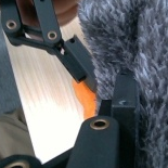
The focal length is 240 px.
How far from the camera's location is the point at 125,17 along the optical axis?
0.080 metres

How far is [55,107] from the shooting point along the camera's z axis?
0.934ft

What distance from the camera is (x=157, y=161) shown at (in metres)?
0.076

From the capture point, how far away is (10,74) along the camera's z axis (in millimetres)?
1340

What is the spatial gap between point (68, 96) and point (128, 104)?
8.65 inches

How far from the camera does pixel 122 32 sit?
0.271 ft

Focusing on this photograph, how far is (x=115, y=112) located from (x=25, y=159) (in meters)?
0.027

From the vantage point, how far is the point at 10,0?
145 millimetres

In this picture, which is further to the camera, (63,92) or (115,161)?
(63,92)

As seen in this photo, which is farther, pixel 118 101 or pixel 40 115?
pixel 40 115

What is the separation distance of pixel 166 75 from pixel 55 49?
0.088 meters

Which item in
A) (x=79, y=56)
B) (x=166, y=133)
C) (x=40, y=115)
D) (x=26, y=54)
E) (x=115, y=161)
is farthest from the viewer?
(x=26, y=54)

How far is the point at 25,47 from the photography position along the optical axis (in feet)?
1.180

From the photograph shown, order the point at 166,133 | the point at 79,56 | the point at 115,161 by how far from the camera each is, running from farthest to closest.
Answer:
the point at 79,56 > the point at 166,133 > the point at 115,161

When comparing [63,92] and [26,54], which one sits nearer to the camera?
[63,92]

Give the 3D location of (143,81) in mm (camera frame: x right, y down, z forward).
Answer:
(21, -1, 80)

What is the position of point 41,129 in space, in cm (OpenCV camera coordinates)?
(-4.4, 4.9, 27.2)

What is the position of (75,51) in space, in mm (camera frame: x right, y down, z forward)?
(-5, -20, 146)

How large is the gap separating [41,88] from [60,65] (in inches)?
1.52

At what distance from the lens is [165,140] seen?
0.076 meters

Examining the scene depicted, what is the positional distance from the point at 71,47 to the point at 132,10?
0.233 ft

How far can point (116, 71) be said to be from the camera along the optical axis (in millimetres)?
92
